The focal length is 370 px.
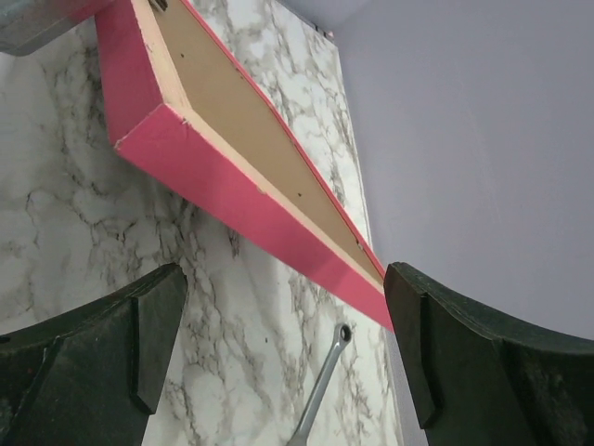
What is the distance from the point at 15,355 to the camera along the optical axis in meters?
0.06

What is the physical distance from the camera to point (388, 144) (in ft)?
2.46

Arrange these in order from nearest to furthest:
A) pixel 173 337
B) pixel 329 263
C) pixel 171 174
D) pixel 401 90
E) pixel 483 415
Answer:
pixel 483 415
pixel 171 174
pixel 173 337
pixel 329 263
pixel 401 90

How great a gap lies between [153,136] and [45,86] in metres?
0.38

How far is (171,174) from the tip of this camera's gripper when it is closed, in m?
0.06

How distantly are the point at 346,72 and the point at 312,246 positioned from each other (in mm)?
796

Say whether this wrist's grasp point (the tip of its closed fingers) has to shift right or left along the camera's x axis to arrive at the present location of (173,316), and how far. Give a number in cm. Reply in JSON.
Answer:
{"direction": "left", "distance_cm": 4.1}

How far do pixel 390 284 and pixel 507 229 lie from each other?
509mm

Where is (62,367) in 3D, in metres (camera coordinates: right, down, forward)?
(-0.048, 0.029, 0.073)

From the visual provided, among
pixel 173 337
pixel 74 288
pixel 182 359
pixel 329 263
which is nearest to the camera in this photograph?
pixel 173 337

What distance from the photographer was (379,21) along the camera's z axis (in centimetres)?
80.7

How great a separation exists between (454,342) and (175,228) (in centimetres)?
39.3

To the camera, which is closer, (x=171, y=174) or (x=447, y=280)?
(x=171, y=174)

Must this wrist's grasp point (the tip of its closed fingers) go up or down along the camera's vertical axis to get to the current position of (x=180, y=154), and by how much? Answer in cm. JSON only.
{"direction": "up", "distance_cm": 3.9}

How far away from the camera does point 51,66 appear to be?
382 mm

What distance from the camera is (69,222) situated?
0.35 metres

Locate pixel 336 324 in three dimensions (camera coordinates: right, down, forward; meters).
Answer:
(0.060, 0.161, 0.587)

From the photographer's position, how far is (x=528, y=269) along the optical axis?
1.766 ft

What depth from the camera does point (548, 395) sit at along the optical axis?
55mm

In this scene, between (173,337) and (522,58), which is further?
(522,58)

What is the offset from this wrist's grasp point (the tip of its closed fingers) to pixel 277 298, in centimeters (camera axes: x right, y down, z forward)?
(-2.6, 8.4, 36.6)

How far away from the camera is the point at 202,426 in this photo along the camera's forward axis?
1.274ft

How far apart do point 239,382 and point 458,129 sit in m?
0.55

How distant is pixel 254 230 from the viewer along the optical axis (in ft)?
0.45

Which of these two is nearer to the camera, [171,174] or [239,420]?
[171,174]

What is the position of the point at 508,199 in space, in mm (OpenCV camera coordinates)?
(330, -40, 572)

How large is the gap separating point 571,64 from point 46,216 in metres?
0.71
